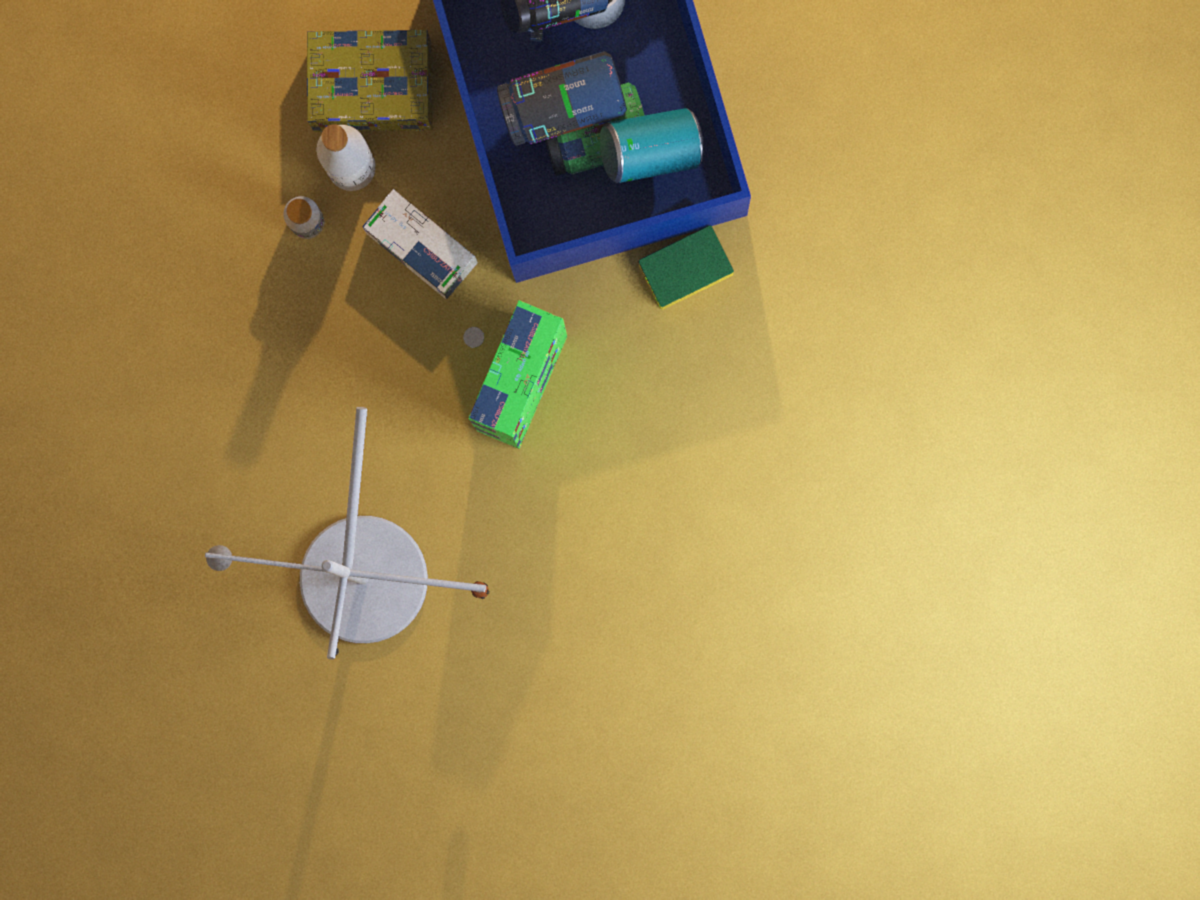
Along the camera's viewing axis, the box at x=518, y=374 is 4.00 m out.
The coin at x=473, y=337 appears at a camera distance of 4.21 m.
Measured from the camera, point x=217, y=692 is 4.19 m away.
